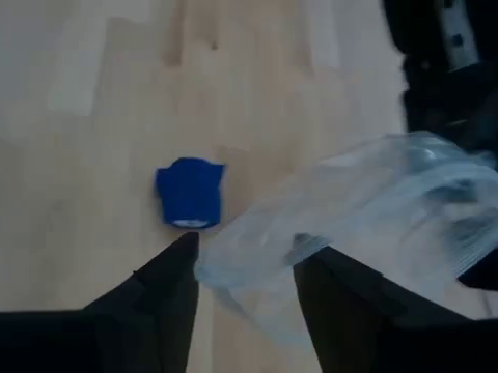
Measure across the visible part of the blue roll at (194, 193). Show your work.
True span ≈ 6.2 cm
Opposite edges: (154, 190), (221, 195)
Span in pixels = √((221 − 154)² + (195 − 190)²) = 67 px
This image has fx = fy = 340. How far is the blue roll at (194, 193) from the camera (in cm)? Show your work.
Depth = focal length × true span / span in pixels = 340 × 6.2 / 67 = 31.5 cm
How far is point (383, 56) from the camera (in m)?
0.49
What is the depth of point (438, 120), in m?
0.17
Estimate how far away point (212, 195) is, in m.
0.30
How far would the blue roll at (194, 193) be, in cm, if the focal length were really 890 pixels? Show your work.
Depth = focal length × true span / span in pixels = 890 × 6.2 / 67 = 82.4 cm
